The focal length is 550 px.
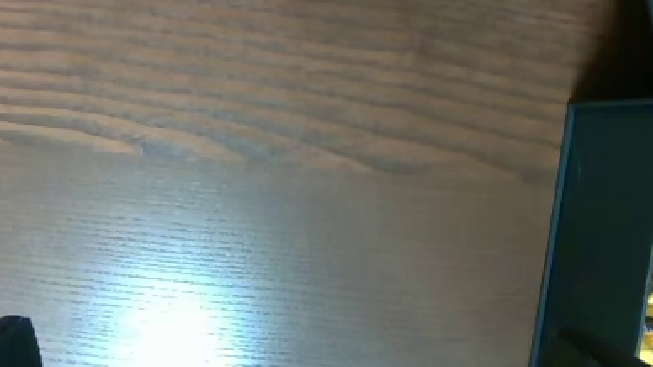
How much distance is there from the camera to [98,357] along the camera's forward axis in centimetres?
31.7

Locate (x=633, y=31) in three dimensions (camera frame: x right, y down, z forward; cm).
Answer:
(17.7, -8.8, 32.4)

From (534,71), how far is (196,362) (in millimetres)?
260

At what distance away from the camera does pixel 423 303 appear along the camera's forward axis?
0.33 m

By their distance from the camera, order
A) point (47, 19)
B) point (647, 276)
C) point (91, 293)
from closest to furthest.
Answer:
1. point (647, 276)
2. point (47, 19)
3. point (91, 293)

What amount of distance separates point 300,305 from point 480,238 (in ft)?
0.37

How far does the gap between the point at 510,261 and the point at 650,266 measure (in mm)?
89

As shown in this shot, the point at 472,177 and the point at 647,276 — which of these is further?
the point at 472,177

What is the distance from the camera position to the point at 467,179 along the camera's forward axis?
1.067 ft

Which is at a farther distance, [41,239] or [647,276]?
[41,239]

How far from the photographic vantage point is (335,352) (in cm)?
33.1

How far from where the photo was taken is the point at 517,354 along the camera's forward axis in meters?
0.34

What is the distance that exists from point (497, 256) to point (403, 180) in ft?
0.24

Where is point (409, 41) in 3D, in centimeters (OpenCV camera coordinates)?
(4.7, -8.1, 31.2)

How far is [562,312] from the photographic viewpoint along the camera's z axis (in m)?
0.32

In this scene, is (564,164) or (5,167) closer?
(5,167)

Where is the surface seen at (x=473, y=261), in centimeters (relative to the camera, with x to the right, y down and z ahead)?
(8.6, 4.6, 33.2)

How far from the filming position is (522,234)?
33.3 cm

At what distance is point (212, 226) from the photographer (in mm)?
314

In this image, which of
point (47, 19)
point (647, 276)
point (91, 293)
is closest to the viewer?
point (647, 276)

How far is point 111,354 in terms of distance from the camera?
0.32 meters

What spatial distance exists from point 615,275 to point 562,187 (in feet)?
0.22

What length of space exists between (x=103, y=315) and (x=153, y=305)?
0.03m
